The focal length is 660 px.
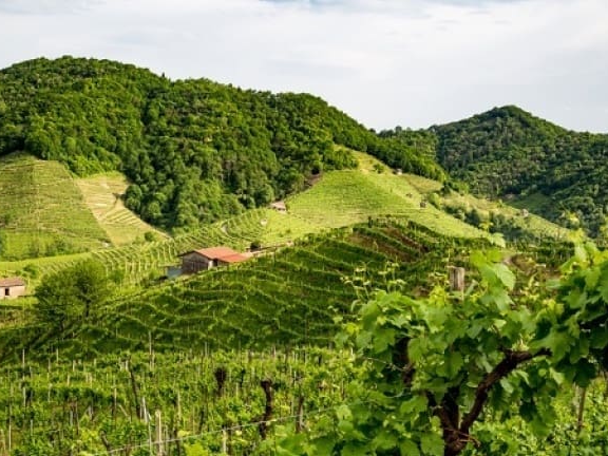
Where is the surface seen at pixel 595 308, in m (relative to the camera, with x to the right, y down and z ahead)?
(1.23, 0.34, 2.72)

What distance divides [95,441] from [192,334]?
16.6m

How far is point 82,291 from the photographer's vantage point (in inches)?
1359

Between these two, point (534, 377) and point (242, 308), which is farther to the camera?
point (242, 308)

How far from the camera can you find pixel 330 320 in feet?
93.7

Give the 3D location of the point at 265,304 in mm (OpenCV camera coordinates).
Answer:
(-1734, 3467, 30077)

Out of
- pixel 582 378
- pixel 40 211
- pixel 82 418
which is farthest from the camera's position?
pixel 40 211

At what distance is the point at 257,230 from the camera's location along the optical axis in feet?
202

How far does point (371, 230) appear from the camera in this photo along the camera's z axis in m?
34.7

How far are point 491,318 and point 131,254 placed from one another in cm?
6163

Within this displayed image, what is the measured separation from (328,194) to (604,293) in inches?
3031

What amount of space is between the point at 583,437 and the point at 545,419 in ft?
10.8

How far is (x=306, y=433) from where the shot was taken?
11.8 ft

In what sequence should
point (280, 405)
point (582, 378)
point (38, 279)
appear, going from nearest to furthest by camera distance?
1. point (582, 378)
2. point (280, 405)
3. point (38, 279)

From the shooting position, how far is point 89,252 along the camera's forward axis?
67643 millimetres

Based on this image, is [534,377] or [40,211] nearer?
[534,377]

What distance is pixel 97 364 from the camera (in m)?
27.0

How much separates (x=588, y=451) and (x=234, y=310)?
979 inches

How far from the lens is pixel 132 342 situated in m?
29.7

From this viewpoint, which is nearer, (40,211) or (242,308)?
(242,308)

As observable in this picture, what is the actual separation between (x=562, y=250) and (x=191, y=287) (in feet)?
58.3

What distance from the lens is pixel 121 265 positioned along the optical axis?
2251 inches

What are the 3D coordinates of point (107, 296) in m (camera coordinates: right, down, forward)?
(-10.31, 3.58, 35.36)
